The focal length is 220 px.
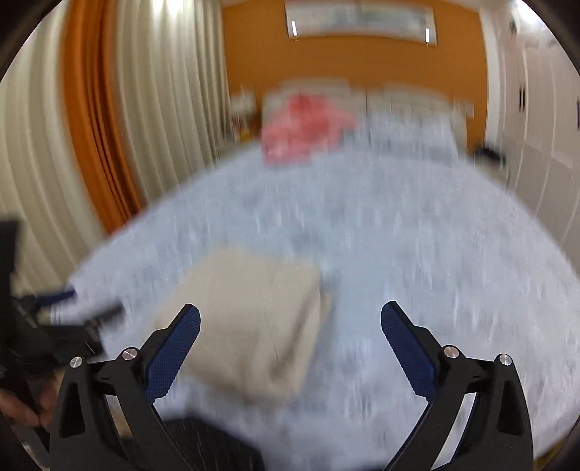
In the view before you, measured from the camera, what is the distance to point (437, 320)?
317mm

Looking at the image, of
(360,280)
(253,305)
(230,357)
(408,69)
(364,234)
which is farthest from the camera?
(408,69)

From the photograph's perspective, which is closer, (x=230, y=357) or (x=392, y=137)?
(x=230, y=357)

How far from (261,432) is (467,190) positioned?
1.129 metres

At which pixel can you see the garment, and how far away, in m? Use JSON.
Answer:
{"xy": [250, 319], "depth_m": 0.287}

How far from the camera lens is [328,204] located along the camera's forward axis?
684mm

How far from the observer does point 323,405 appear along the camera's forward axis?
0.772ft

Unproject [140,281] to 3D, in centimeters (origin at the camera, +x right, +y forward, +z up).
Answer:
(-35.9, 44.5, -9.0)

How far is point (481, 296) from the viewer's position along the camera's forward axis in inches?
13.16

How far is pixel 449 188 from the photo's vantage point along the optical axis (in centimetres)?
78.6

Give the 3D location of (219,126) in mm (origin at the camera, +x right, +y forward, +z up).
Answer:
(-749, 2040, 1231)

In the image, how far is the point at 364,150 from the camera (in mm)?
1309

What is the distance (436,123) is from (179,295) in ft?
6.088

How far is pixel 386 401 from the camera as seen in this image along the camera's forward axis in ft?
0.738

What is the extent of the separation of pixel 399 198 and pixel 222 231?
0.586 metres

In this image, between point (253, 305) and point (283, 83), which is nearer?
point (253, 305)

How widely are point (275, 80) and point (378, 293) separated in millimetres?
2262

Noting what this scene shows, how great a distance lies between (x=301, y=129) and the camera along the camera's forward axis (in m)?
1.372
